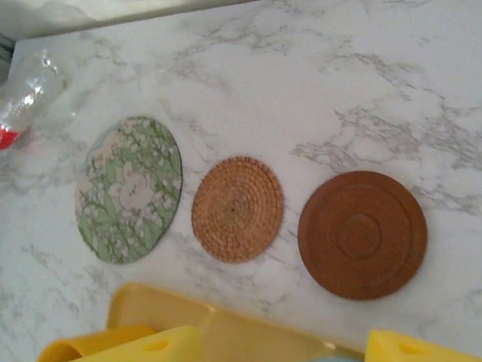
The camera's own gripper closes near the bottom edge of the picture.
Checking alignment with the brown wooden coaster at <361, 224>: does the arm go left or right?
A: left B: right
Answer:
B
Tell me how much farther the gripper must advance to line up with the brown wooden coaster at <361, 224>.
A: 11.3 cm B: 40.2 cm C: 21.3 cm
Answer:
C
